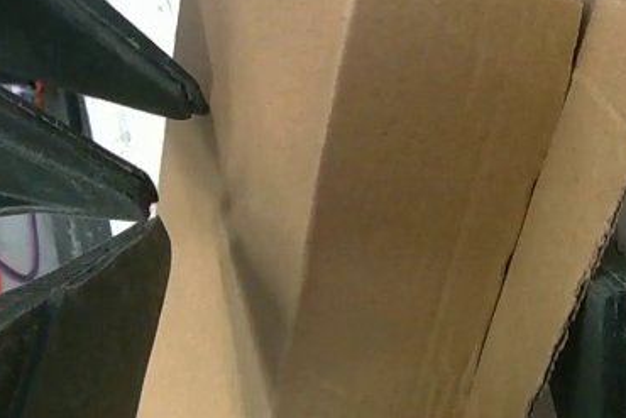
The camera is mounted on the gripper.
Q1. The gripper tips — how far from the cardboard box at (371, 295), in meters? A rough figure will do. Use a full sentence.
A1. The separation between the fingertips and the cardboard box at (371, 295) measures 0.02 meters.

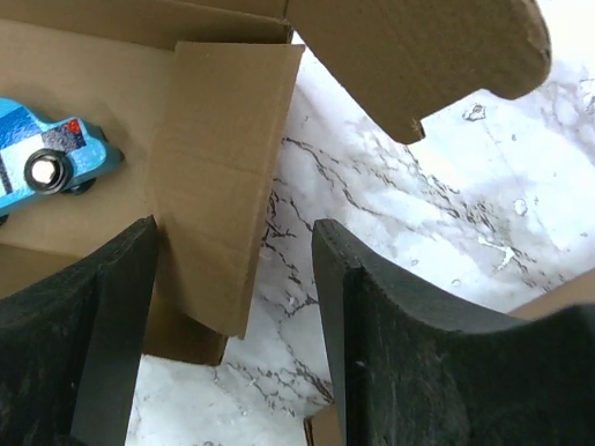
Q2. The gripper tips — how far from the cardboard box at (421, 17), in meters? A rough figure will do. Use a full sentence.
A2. The separation between the fingertips and the cardboard box at (421, 17) measures 0.09 meters.

